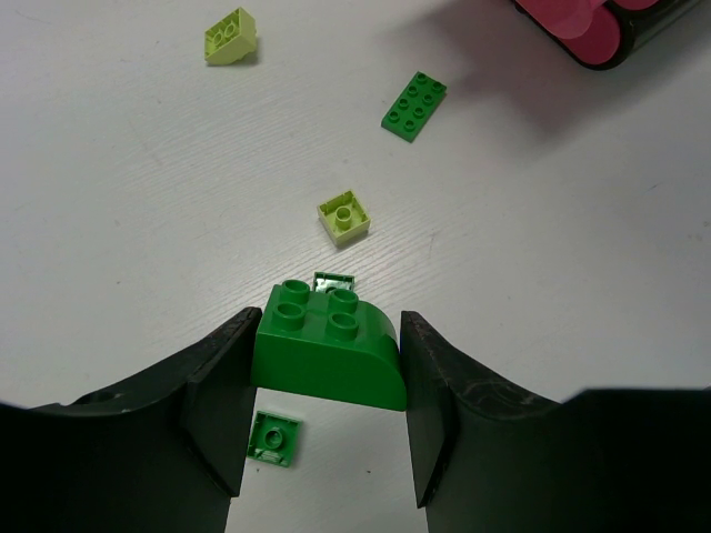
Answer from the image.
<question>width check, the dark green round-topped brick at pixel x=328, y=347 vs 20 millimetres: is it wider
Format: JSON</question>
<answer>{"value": true}</answer>
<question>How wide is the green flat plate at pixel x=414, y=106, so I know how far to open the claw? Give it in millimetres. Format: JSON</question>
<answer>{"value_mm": 34}</answer>
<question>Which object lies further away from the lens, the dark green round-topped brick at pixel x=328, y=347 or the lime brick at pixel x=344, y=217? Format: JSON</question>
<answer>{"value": "lime brick"}</answer>
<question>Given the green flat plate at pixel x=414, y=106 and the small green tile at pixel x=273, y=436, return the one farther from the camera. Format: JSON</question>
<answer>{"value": "green flat plate"}</answer>
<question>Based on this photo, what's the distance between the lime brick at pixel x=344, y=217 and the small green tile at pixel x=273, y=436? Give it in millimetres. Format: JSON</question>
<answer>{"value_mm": 178}</answer>
